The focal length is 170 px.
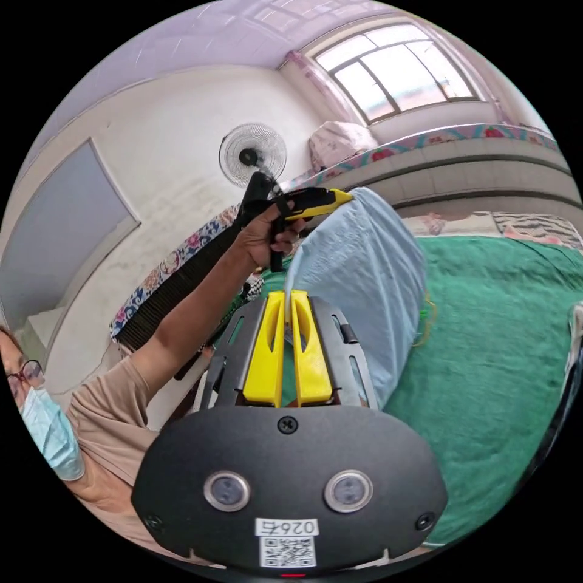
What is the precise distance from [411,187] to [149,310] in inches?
117.25

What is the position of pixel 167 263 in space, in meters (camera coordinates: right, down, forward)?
(-1.301, -0.348, 1.461)

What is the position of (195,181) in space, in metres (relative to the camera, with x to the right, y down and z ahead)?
(-1.216, -1.425, 1.620)

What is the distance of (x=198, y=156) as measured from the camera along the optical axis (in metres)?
1.55

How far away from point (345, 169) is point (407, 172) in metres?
0.66

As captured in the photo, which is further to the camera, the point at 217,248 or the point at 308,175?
the point at 308,175

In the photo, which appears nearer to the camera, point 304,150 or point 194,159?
point 194,159

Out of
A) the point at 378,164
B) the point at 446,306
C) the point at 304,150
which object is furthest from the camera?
the point at 304,150

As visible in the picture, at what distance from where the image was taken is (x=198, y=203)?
1721mm

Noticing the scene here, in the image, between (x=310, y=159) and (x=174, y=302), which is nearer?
(x=174, y=302)

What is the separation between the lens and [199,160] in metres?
1.57

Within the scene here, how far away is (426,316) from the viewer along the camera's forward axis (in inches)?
19.88

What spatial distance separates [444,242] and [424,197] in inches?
43.74

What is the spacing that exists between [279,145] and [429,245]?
5.245 ft

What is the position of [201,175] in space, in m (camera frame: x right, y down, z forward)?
(-1.154, -1.520, 1.650)

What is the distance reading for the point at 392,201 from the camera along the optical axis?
1.51 meters

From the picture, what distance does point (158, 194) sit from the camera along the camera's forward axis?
1398mm

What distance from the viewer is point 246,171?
1.44 metres

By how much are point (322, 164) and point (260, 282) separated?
2.75 metres

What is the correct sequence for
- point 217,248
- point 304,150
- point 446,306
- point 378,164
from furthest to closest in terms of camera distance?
point 304,150
point 217,248
point 378,164
point 446,306

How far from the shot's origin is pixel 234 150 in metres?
1.24

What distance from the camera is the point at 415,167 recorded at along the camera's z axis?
1087 millimetres

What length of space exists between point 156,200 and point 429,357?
2.58m
